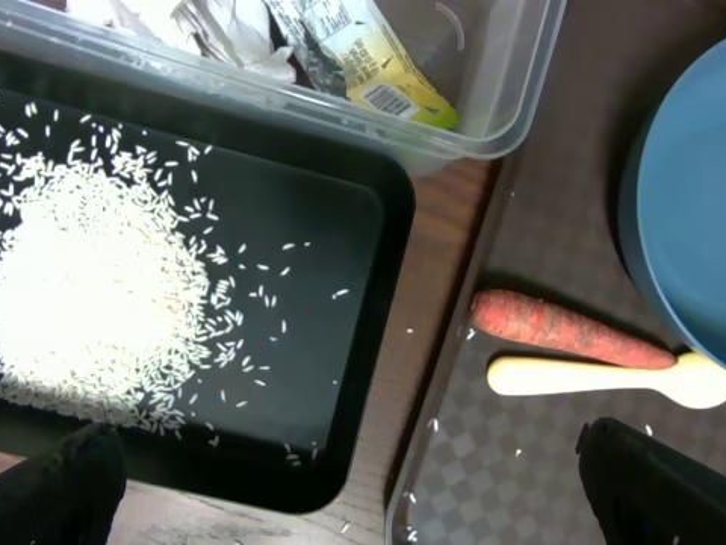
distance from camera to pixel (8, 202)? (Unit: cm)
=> 26.4
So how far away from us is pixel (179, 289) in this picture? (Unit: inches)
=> 10.8
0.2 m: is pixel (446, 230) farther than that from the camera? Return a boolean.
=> True
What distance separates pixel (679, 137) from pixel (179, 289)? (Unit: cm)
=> 31.1
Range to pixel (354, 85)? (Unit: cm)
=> 27.5
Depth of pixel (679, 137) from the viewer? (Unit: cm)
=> 30.1
